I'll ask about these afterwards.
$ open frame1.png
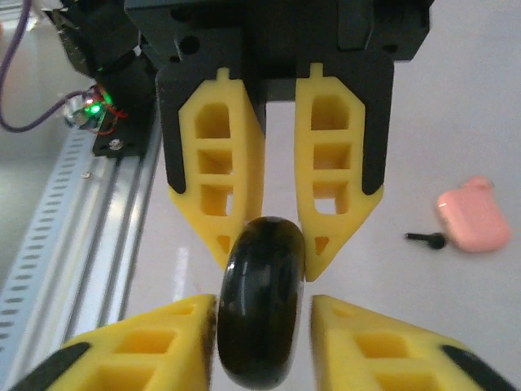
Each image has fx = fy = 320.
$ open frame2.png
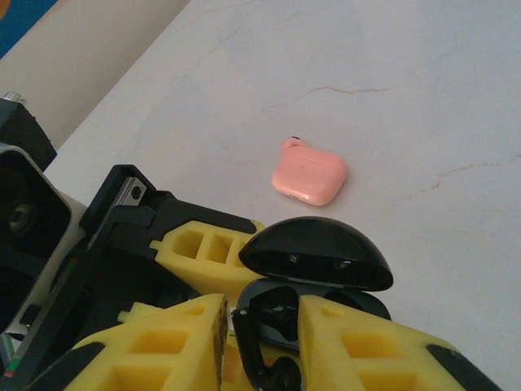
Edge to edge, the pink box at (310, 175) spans 5.8 cm.
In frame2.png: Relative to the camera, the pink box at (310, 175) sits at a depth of 25.2 cm.
